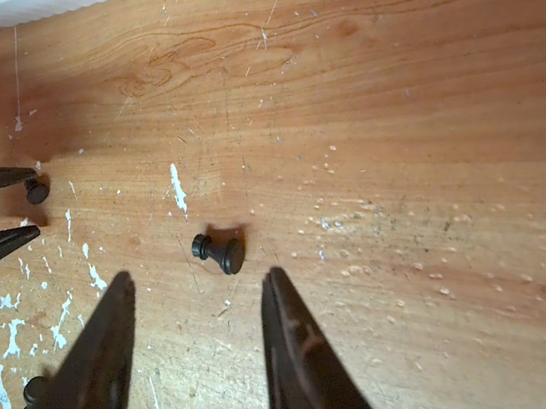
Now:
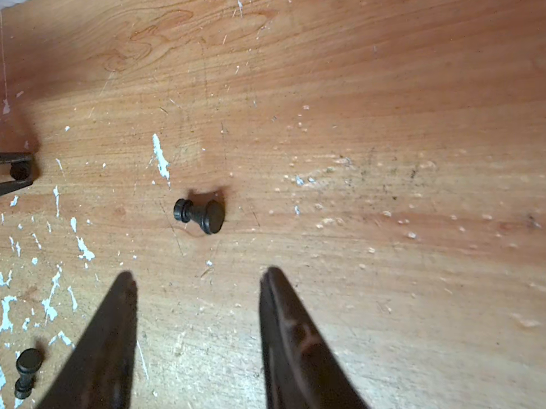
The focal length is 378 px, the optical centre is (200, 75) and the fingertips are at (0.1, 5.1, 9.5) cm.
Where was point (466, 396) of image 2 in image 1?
out of view
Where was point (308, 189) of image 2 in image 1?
[334, 233]
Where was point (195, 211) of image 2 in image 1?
[215, 249]
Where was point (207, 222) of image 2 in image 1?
[228, 262]
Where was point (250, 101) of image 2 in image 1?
[274, 137]
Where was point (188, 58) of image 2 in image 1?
[208, 88]
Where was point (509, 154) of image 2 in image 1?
out of view
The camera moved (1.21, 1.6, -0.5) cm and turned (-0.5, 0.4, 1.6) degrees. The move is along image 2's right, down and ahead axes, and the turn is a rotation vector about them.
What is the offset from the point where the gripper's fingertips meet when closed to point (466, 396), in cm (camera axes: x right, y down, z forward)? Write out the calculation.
Match in image 1: out of view, so can't triangulate
Depth by eye ≈ 15.7 cm
Right of the camera ≈ 11.1 cm
Down from the camera ≈ 12.5 cm
Offset = (right, down, depth) - fingertips = (11.1, 12.5, 15.7) - (0.1, 5.1, 9.5) = (11.0, 7.4, 6.2) cm
Between the fingers? no
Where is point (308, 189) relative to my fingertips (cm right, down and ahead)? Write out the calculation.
Match in image 1: (334, 233)
Lens distortion: small
Corrected for the turn = (334, 233) rotated by (0.5, -0.4, -1.6) degrees = (335, 225)
Disparity in y = 225 - 189 = 36 px
Pixels from centre = 225 - 75 = 150 px
Depth = (focal length · move down - pixels from centre · move ahead) / disparity = (378 · 1.6 - 150 · (-0.5)) / 36 = (604.8 - (-75)) / 36 = 679.8 / 36 = 18.9 cm
Right of the camera ≈ 5.4 cm
Down from the camera ≈ 5.3 cm
Offset = (right, down, depth) - fingertips = (5.4, 5.3, 18.9) - (0.1, 5.1, 9.5) = (5.3, 0.2, 9.4) cm
Between the fingers? no
